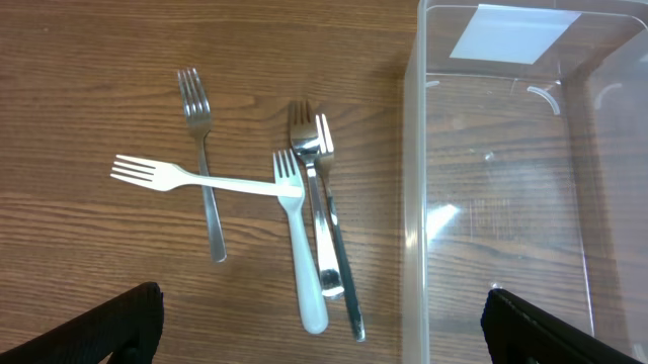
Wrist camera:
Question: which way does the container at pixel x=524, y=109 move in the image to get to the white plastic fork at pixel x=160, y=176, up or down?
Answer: down

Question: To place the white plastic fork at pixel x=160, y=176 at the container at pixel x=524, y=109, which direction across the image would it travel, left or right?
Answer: right

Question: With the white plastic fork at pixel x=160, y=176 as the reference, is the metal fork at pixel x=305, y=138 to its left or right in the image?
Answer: right

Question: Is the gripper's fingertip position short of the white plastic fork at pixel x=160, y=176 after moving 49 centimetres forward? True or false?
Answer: false

